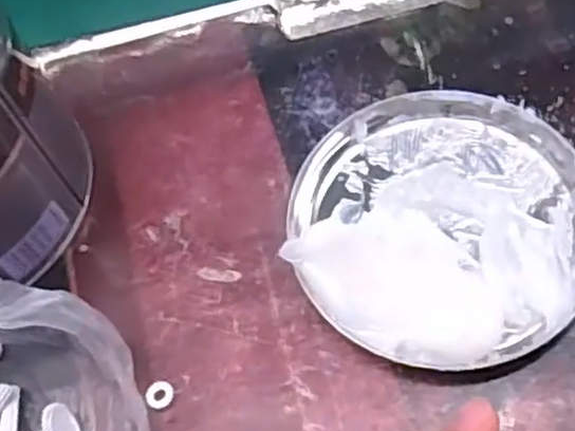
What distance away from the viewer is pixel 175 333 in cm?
31.1

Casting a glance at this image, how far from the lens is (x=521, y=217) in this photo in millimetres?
312

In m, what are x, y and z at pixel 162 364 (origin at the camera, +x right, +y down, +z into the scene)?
(-0.049, 0.060, 0.305)

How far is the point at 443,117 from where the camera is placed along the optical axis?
34.7 cm

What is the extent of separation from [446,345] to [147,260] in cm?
13.4

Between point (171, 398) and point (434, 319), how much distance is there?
0.351 ft

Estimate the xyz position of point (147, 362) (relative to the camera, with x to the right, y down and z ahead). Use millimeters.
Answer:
(-55, 59, 305)

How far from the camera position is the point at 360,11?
388 millimetres

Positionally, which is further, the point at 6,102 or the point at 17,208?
the point at 17,208

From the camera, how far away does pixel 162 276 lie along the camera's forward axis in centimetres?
32.6

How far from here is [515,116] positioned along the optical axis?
0.333 metres

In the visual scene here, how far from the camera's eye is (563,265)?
0.984 feet

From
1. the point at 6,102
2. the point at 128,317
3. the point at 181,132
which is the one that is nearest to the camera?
the point at 6,102

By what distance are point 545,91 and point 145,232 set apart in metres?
0.197

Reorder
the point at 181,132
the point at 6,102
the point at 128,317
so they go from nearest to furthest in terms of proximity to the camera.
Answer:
the point at 6,102, the point at 128,317, the point at 181,132

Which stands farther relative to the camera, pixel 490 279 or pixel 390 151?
pixel 390 151

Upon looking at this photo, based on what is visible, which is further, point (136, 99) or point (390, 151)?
point (136, 99)

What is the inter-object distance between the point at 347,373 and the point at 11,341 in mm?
140

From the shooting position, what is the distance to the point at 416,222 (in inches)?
12.02

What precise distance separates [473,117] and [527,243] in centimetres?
7.0

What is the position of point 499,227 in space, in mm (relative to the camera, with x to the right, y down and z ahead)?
(89, 5, 309)

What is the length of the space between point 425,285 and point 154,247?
12.0 centimetres

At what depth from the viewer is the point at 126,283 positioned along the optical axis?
326 mm
